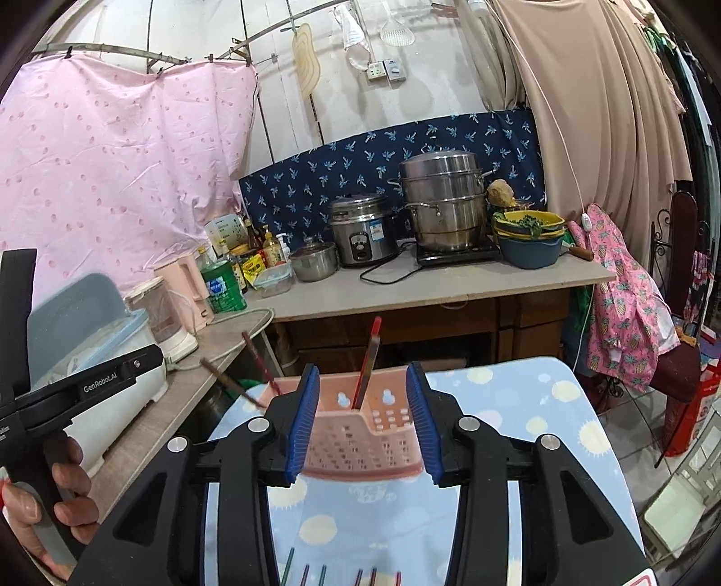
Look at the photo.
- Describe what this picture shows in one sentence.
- A gripper with blue-padded fingers faces a pink plastic basket and some thin sticks on a table in a cluttered home kitchen.
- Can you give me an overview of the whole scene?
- This is a wide-angle view of a home kitchen, with a table in front and a counter behind it holding pots, bottles and other kitchenware. Curtains and hanging fabric cover parts of the walls, and clothes hang on the right. A hand on the left holds a black device, and black gripper fingers reach in from the bottom.
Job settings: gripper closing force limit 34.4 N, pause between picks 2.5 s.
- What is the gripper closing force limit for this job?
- The gripper closing force limit is 34.4 N.
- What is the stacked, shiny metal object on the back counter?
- It is a tiered metal steamer pot with a lid.
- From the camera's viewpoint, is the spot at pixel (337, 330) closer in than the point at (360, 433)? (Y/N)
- N
